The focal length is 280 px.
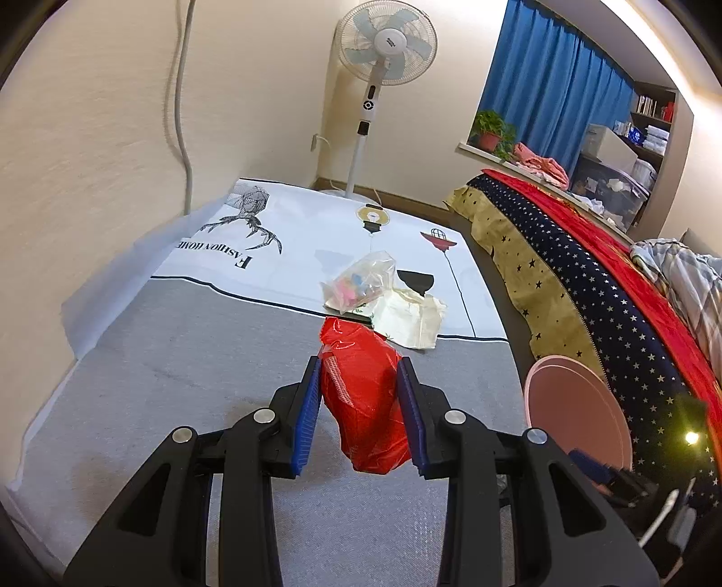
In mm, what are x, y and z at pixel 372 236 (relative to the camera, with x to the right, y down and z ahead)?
(20, -101, 472)

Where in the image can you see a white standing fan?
(387, 43)

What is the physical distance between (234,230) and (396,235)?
0.902 ft

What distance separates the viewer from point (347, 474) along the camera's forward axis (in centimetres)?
17.5

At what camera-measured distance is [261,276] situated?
12.91 inches

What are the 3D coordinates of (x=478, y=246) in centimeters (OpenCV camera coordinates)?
(40.8, -16.8, 89.8)

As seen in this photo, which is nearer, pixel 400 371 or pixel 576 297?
pixel 400 371

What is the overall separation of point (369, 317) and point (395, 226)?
0.264 m

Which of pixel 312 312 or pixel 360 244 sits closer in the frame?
pixel 312 312

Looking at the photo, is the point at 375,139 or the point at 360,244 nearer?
the point at 360,244

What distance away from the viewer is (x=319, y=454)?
184 mm

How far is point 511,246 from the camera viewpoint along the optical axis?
0.693 m

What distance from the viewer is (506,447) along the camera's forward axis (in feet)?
0.210

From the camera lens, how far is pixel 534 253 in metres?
0.585

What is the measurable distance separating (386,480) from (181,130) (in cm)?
42.7

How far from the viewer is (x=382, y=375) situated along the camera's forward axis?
11.0cm

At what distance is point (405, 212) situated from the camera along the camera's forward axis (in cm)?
159.2

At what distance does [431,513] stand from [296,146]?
3.455 feet
